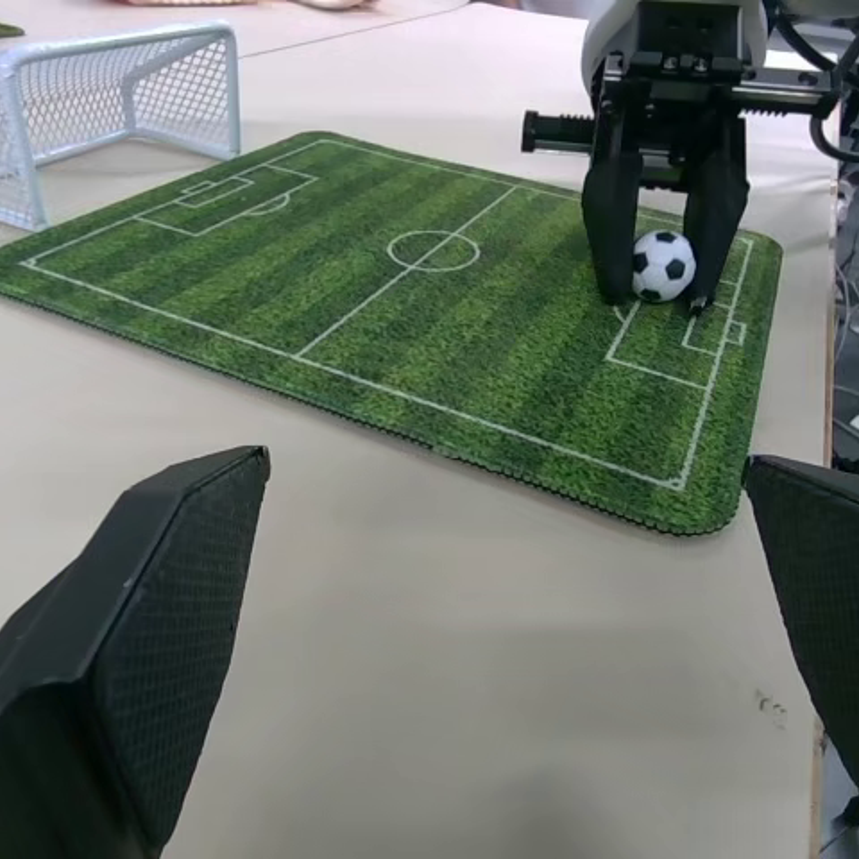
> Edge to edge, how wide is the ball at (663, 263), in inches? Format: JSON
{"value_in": 0.8}
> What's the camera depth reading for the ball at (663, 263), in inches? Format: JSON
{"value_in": 8.8}
